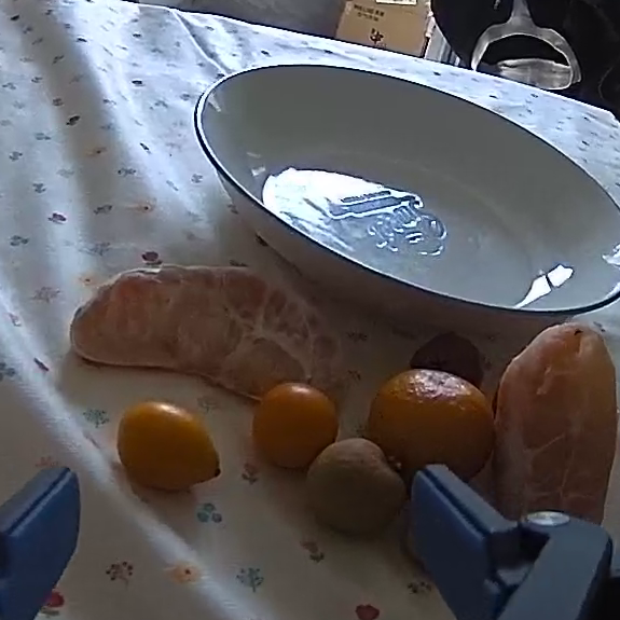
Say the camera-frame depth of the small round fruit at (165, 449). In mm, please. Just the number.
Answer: 216
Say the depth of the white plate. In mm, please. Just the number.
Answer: 384
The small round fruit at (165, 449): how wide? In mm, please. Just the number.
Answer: 25
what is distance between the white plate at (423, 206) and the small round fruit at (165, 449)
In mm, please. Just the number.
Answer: 217
